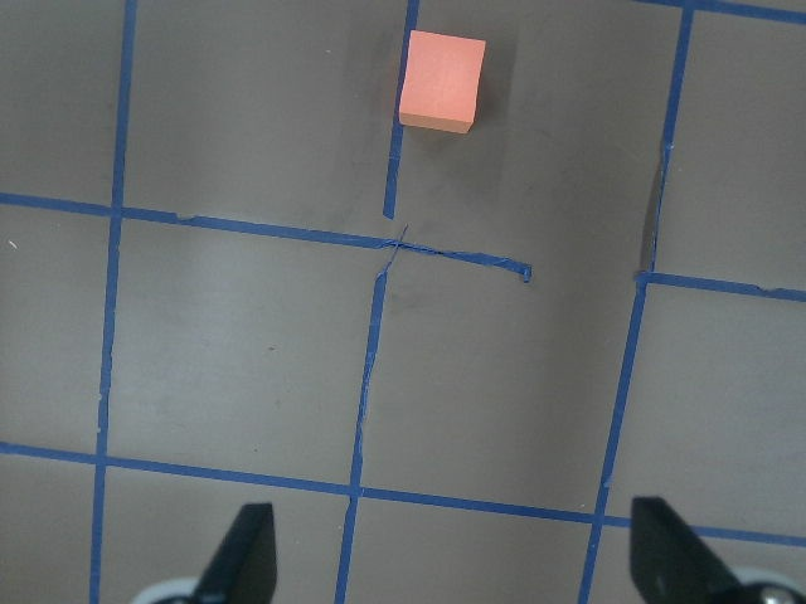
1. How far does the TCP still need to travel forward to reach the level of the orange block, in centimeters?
Roughly 32cm
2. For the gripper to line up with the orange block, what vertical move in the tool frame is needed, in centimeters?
Up by 21cm
